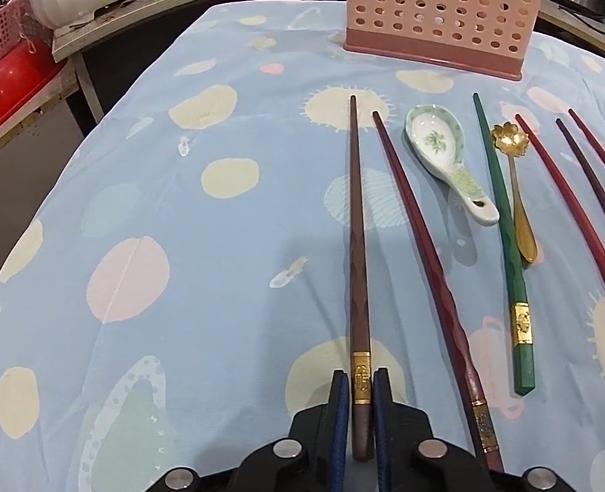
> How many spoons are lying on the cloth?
There are two spoons on the cloth.
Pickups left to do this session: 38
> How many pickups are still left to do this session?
There are 38 pickups left to do this session.
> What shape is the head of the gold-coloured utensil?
Like an open flower
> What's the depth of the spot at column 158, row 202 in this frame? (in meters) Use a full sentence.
Looking through the camera, the spot at column 158, row 202 is about 0.192m away.
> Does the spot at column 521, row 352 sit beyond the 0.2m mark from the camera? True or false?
False
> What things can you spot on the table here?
I can see several chopsticks, a white spoon with a green leaf design, a gold flower-shaped spoon and a pink basket with holes, all on a light blue patterned cloth.
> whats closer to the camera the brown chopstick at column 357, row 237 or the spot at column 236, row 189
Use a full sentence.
Comparing the brown chopstick at column 357, row 237 with the spot at column 236, row 189, the nearer to the camera is the brown chopstick at column 357, row 237.
